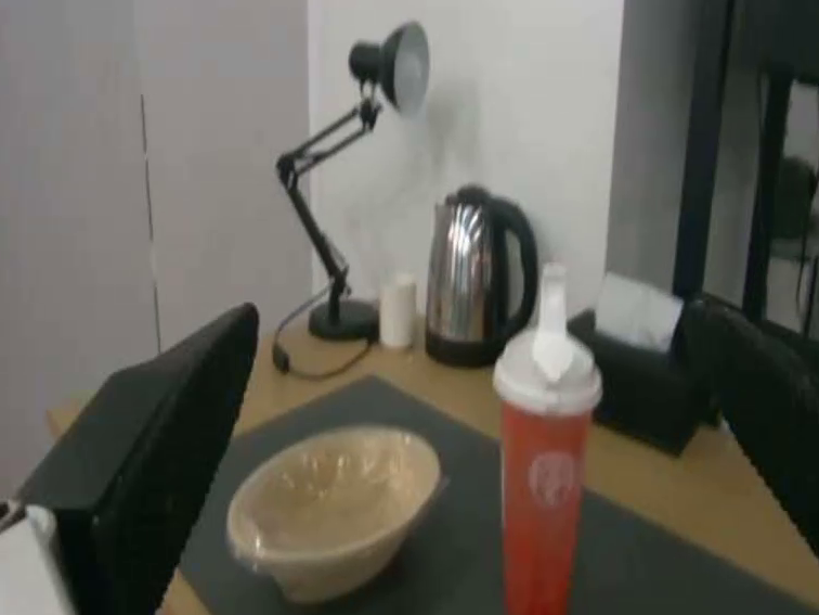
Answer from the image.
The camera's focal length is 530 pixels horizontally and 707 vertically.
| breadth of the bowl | 15.3 cm |
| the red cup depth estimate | 42.3 cm |
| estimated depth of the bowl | 55.7 cm |
